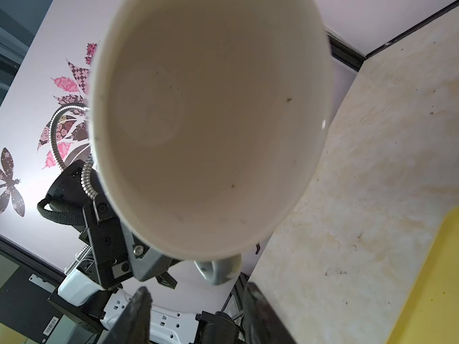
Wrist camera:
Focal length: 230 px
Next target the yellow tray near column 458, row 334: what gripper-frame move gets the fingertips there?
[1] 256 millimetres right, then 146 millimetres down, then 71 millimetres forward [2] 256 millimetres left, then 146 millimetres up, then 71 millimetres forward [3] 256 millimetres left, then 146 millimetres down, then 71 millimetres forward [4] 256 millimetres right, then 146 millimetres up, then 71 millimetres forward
1
